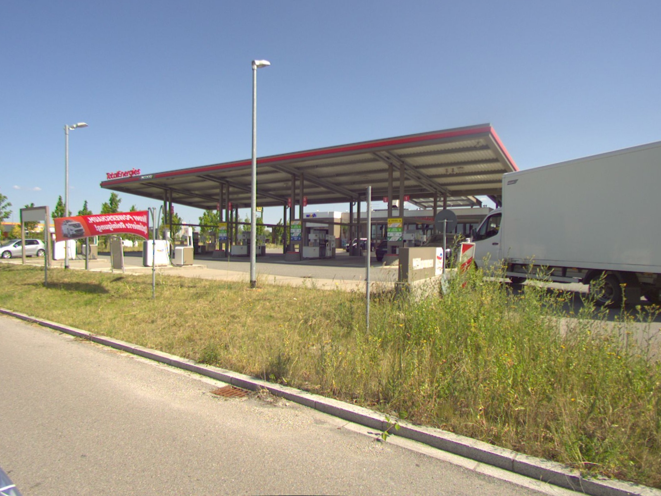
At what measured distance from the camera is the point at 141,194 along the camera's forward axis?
3846 cm

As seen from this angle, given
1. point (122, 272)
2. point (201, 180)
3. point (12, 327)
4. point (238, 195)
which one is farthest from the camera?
point (238, 195)

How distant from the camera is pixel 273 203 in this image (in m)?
40.4

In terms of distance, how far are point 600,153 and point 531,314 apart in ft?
18.2

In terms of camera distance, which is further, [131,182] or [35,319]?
[131,182]

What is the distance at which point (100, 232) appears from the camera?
11204mm

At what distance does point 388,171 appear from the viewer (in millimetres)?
26138

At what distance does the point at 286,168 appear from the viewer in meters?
25.9

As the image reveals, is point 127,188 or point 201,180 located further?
point 127,188

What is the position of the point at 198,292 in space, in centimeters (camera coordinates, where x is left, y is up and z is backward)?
(296, -98, -907)

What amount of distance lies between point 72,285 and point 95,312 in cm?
381

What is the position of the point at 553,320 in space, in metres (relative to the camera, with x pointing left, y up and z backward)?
(-2.44, -0.78, -4.74)

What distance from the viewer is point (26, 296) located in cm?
1125

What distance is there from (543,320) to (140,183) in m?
32.6

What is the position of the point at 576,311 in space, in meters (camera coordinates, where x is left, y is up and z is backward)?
(-2.58, -0.65, -4.55)

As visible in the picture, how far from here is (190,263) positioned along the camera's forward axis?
58.6ft

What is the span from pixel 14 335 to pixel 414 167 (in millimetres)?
21951

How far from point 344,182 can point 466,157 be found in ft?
31.2

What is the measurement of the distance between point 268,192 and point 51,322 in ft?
88.8

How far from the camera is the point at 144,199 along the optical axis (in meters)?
38.6

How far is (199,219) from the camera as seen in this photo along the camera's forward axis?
58889 millimetres

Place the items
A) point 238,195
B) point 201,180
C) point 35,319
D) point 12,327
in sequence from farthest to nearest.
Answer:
point 238,195
point 201,180
point 35,319
point 12,327
